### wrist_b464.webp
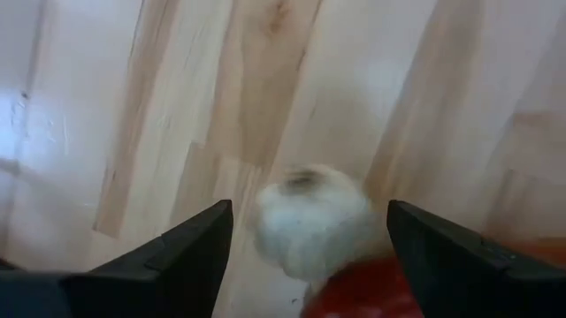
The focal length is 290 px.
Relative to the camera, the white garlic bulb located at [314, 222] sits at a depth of 12.8 centimeters.
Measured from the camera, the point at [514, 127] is 12.0 centimeters away.
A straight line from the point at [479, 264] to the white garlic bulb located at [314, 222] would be 7.2 centimeters long.
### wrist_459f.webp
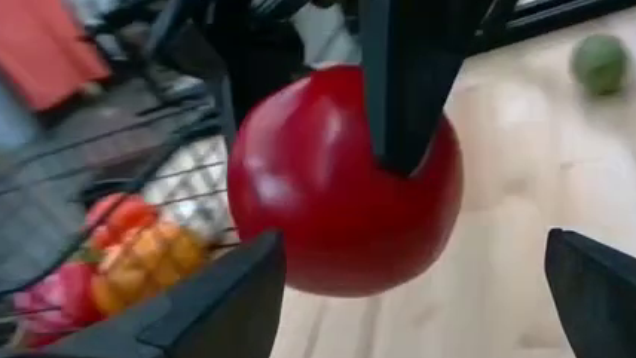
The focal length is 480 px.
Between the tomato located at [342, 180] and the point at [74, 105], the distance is 593.7 centimeters.
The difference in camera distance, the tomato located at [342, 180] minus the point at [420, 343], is -16.4 centimeters.
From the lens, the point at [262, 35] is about 19.6 centimeters away.
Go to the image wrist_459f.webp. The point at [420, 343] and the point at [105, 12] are 427.3 centimeters apart.
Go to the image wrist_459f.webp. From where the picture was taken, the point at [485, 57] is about 56.2 centimeters away.
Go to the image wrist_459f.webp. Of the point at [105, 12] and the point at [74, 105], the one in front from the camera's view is the point at [105, 12].
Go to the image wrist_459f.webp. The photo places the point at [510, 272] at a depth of 29.0 centimeters.
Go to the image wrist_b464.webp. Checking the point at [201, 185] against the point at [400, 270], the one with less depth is the point at [400, 270].
